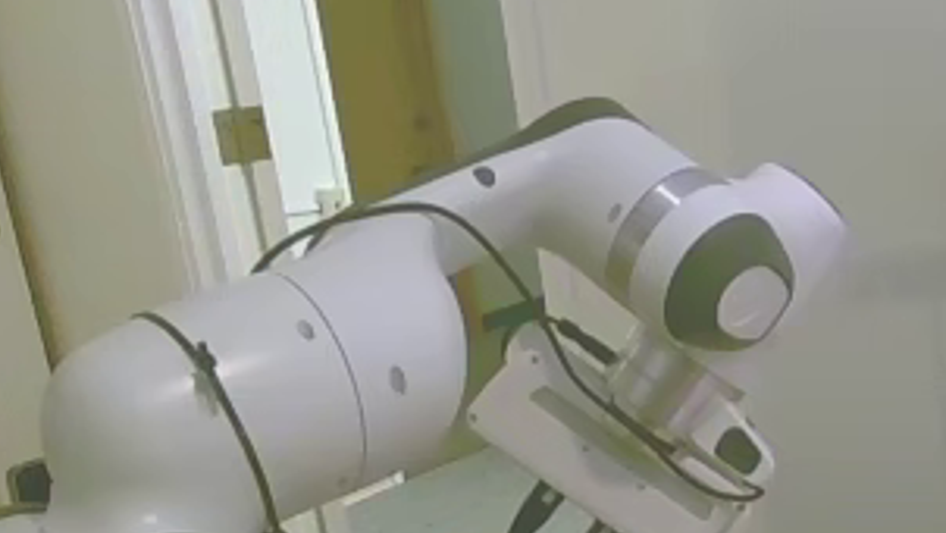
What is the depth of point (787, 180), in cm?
76.0
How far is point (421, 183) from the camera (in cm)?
66.6
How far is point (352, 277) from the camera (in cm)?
54.5
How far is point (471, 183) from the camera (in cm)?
68.0
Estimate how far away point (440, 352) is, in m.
0.551
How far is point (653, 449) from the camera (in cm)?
79.6
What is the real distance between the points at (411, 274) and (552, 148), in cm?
19.0
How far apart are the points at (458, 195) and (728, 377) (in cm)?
21.3
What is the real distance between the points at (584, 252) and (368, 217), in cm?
14.8
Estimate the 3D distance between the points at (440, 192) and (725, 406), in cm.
23.6
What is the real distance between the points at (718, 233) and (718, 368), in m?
0.121
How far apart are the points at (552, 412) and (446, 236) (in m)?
0.177
